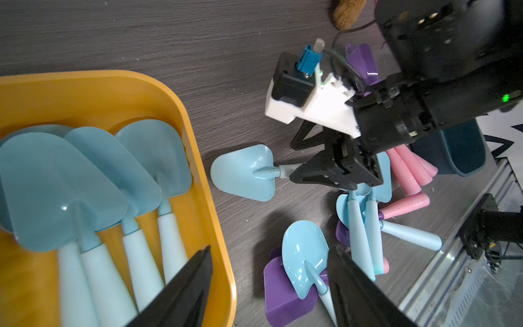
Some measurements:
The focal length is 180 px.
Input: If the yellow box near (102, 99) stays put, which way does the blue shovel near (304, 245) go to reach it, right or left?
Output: left
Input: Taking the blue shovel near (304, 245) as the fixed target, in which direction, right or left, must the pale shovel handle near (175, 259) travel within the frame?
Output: right
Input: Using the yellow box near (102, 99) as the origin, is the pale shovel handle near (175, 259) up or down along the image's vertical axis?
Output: down
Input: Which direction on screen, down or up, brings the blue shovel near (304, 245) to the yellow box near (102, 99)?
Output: up
